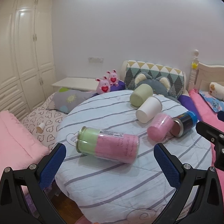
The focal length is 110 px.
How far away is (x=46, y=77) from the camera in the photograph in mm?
1640

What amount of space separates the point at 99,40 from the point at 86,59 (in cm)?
36.1

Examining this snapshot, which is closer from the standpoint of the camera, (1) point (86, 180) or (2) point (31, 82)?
(1) point (86, 180)

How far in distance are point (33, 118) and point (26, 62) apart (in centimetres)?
97.9

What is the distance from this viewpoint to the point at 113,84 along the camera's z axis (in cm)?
102.6

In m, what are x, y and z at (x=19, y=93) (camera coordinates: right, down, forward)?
(-1.468, -0.304, 1.199)

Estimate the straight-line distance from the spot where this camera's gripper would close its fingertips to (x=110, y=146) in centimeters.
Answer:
8.9

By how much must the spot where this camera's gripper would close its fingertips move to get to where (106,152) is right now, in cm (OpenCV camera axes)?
(-0.8, 4.8, 8.2)

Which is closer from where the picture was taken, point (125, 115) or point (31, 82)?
point (125, 115)

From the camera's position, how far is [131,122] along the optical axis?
361 mm

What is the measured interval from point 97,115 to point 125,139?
0.645 feet

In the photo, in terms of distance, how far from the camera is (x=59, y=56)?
1.599 meters

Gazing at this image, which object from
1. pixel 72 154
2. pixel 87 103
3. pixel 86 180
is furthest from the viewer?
pixel 87 103

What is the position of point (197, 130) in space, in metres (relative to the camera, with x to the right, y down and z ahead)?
(0.120, 0.025, 0.111)

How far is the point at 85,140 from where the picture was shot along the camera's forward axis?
0.721 ft

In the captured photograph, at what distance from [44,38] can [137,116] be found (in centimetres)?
206.8

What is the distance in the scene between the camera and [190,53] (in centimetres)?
84.6

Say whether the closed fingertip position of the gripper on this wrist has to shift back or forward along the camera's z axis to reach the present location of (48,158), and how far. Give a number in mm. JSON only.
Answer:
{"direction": "back", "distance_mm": 56}

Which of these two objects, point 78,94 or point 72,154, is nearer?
point 72,154

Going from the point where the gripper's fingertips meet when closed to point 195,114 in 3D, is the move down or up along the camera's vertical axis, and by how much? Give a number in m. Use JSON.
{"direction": "up", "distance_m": 0.027}

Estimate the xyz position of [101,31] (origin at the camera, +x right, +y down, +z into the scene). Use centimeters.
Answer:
(-14.0, -110.0, 113.6)

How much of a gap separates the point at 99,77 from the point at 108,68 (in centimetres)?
21.0

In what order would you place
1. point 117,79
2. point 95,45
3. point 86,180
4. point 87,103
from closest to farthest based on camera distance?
point 86,180 → point 87,103 → point 117,79 → point 95,45

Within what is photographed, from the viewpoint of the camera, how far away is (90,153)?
0.219 metres

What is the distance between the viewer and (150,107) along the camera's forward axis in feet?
1.128

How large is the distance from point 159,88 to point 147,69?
0.287 meters

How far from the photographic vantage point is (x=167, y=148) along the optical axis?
0.264 m
